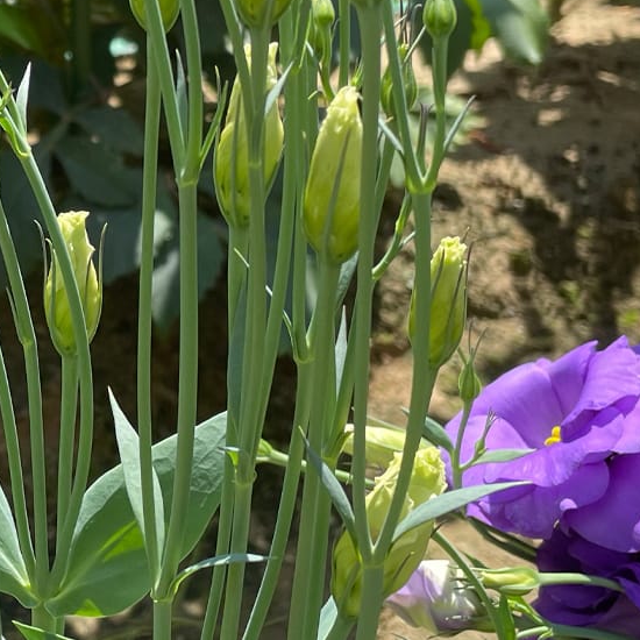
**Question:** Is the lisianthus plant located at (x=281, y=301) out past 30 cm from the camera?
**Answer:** Yes.

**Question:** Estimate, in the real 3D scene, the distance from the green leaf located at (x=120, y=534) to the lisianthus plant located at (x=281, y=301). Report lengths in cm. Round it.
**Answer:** Approx. 9 cm.

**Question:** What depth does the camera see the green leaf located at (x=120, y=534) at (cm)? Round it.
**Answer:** Approx. 44 cm.

